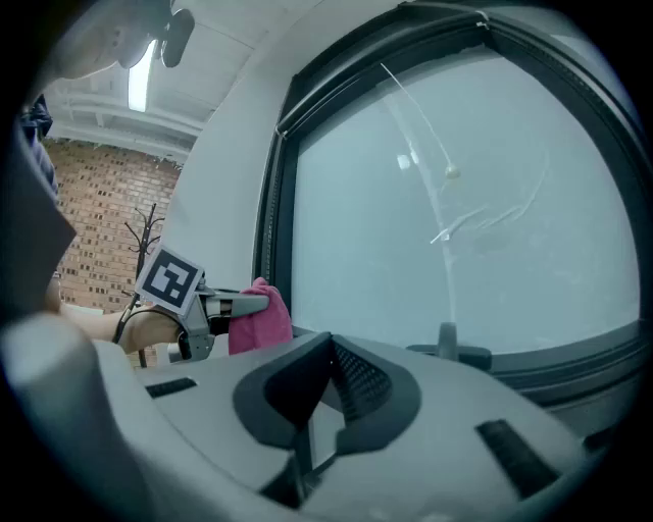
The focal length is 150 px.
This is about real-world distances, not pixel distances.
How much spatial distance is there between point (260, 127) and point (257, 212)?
0.436 metres

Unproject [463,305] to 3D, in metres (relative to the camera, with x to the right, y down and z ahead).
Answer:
(0.200, 0.068, 0.178)

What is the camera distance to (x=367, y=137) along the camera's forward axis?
332mm

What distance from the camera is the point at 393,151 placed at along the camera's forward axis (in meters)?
0.282

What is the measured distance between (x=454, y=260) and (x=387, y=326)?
158 millimetres

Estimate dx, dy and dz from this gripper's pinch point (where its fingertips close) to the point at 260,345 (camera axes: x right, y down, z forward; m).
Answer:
(-0.103, 0.089, 0.117)

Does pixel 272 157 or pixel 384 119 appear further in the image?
pixel 272 157

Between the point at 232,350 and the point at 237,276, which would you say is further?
the point at 237,276

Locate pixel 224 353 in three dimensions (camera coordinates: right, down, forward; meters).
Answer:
(-0.292, 0.268, 0.350)

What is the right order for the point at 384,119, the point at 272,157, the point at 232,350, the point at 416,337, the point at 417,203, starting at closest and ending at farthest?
1. the point at 232,350
2. the point at 416,337
3. the point at 417,203
4. the point at 384,119
5. the point at 272,157

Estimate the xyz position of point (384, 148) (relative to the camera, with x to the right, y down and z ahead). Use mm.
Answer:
(130, -255, 298)

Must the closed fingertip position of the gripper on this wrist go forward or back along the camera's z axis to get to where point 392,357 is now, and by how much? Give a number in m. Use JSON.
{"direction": "back", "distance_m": 0.037}

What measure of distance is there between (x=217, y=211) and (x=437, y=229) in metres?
0.555

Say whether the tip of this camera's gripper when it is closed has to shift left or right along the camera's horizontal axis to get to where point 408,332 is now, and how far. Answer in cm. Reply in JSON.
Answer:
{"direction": "right", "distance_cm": 14.3}

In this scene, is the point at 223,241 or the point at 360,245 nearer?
the point at 360,245

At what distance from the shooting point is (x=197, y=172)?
35.4 centimetres

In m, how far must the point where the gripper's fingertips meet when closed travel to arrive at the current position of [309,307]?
0.301

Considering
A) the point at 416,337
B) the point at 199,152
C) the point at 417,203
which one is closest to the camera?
the point at 416,337

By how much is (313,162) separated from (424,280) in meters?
0.485

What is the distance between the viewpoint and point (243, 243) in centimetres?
45.4

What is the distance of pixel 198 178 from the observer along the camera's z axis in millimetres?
357

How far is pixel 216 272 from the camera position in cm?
38.5

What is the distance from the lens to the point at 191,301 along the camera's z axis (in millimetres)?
140

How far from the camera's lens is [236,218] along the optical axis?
1.459 feet

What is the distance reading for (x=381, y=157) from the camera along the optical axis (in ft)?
0.989

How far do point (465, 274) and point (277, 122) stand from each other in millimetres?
916

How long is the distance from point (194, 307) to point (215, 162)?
0.503m
